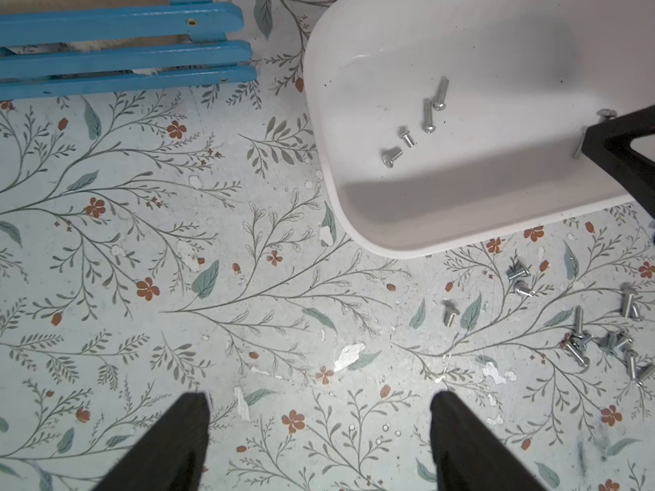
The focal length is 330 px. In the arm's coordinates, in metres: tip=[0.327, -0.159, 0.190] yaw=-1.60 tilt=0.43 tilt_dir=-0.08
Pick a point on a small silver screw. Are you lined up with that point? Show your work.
Small silver screw: pixel (428, 103)
Where the gripper would land: (321, 277)
Error right in the image ≈ 0.086 m
Error up in the image ≈ 0.135 m
Image right, in the arm's axes = (cos(yaw), sin(yaw)) = (cos(-1.60), sin(-1.60)) = (-0.029, -1.000)
Image up, in the arm's axes = (-sin(yaw), cos(yaw)) = (1.000, -0.029)
Move = error right × image right + error up × image up = 0.086 × (-0.029, -1.000) + 0.135 × (1.000, -0.029) = (0.133, -0.090) m
New position = tip + move = (0.327, -0.159) + (0.133, -0.090) = (0.460, -0.249) m
Length of the move = √(0.133² + (-0.090)²) = 0.161 m
Lined up (within 0.02 m)? 0.161 ≥ 0.02, so no
